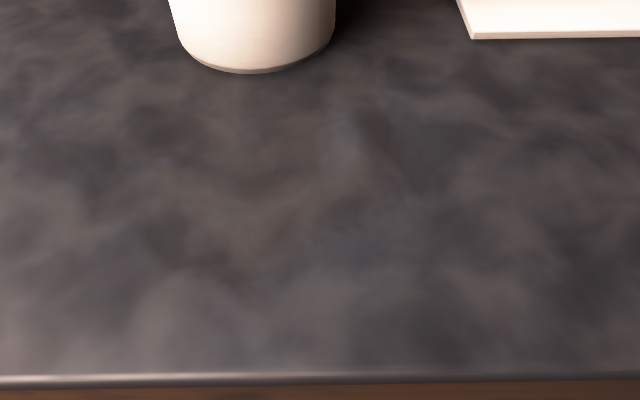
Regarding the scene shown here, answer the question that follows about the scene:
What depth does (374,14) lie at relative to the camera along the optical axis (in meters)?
0.345

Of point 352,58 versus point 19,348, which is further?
point 352,58

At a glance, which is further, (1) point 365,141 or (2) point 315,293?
(1) point 365,141

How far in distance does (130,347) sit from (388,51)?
0.240 m

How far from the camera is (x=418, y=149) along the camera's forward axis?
0.839 ft

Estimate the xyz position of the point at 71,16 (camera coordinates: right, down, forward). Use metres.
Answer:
(-0.187, -0.138, 0.346)

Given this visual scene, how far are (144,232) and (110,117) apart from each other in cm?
9.3

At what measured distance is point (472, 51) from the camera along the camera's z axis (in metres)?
0.314

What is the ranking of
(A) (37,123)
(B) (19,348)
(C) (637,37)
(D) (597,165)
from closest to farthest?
(B) (19,348) → (D) (597,165) → (A) (37,123) → (C) (637,37)

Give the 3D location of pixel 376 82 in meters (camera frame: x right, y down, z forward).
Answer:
(0.036, -0.075, 0.293)

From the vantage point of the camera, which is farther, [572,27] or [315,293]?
[572,27]

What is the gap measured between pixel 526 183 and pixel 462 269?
6.7 centimetres

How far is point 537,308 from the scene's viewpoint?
196 millimetres

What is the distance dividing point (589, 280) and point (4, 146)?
12.20 inches

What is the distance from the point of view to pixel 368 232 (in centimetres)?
22.1

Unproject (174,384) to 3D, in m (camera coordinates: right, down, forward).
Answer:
(-0.057, 0.072, 0.180)

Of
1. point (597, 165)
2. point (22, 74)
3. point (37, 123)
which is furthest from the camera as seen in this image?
point (22, 74)

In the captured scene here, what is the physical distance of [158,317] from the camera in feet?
0.638

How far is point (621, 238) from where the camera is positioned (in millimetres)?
218

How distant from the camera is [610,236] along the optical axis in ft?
0.717

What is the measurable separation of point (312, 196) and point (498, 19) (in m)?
0.201

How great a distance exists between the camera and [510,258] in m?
0.211

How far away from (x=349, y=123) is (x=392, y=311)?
0.119m
